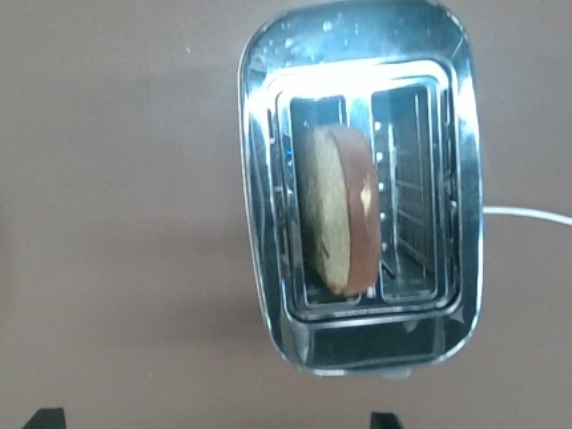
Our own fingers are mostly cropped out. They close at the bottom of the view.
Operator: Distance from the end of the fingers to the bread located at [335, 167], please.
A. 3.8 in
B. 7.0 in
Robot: B
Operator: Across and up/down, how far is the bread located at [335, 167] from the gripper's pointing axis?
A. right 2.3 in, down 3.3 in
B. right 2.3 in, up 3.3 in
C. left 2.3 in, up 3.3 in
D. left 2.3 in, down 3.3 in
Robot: B
